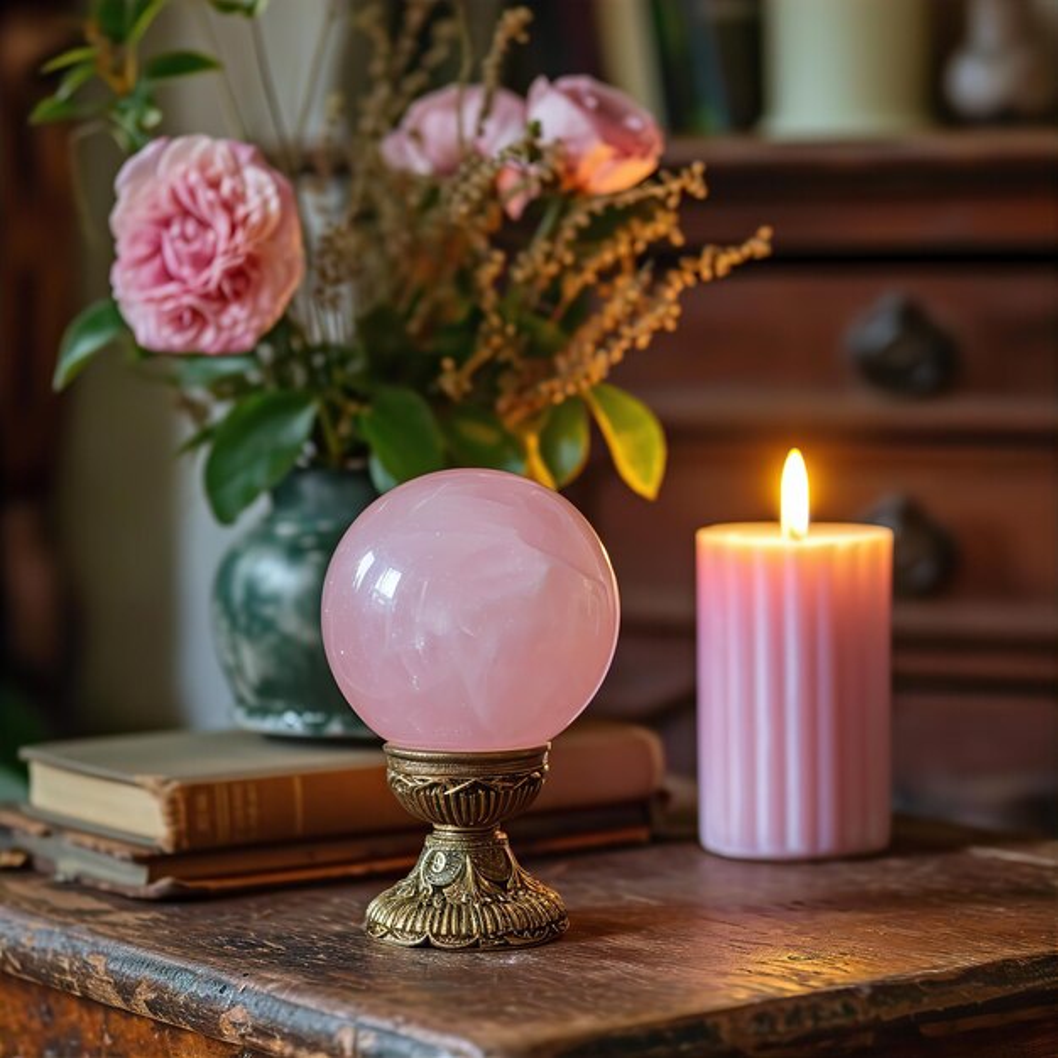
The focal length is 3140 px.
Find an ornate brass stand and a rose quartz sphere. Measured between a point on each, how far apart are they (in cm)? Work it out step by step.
Ornate brass stand: pixel (467, 854), depth ≈ 97.6 cm
Rose quartz sphere: pixel (469, 612), depth ≈ 94.8 cm
Offset in the image plane ≈ 7.6 cm
Depth offset = 97.6 - 94.8 = 2.8 cm
Total distance = √(offset in the image plane² + depth offset²) = √(7.6² + 2.8²) = 8.1 cm
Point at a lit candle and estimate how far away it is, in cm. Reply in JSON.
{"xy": [793, 683], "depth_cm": 110.7}
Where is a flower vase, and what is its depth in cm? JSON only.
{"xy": [288, 609], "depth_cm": 112.2}
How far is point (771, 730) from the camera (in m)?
1.111
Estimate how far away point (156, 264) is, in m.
1.081
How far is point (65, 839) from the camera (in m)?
1.094
